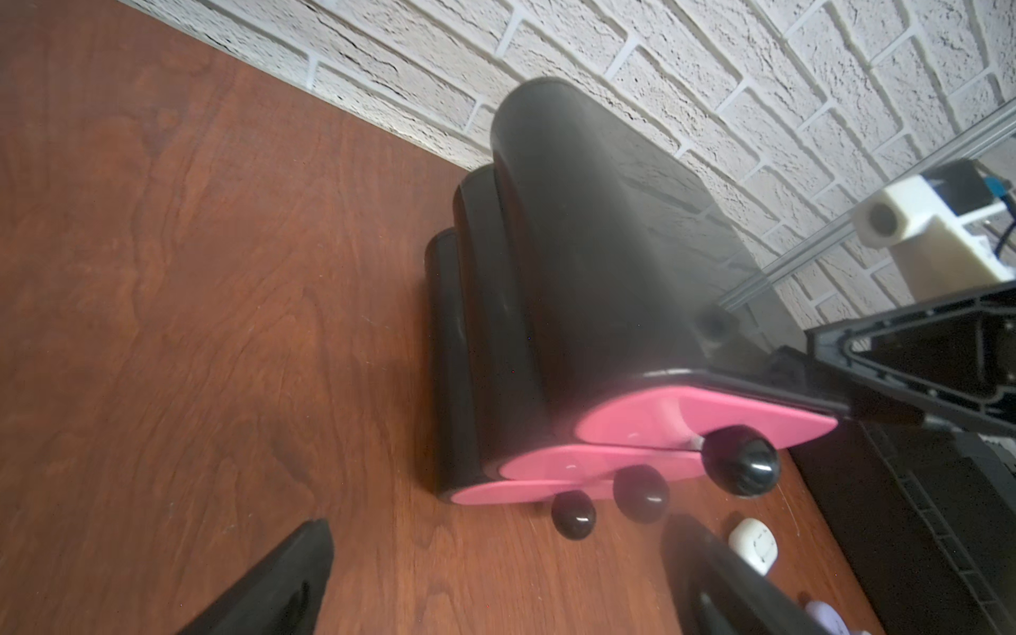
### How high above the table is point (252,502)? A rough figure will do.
roughly 0 cm

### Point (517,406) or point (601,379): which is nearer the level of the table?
point (517,406)

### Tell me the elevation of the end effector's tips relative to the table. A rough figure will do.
roughly 15 cm

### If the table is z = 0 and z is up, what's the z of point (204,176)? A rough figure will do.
roughly 0 cm

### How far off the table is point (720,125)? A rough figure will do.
roughly 20 cm

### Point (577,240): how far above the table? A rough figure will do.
roughly 17 cm

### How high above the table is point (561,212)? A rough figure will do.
roughly 16 cm

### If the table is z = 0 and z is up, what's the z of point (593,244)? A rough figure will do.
roughly 17 cm

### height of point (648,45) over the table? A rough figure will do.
roughly 21 cm

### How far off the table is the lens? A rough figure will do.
roughly 24 cm

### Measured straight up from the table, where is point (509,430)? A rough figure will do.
roughly 11 cm

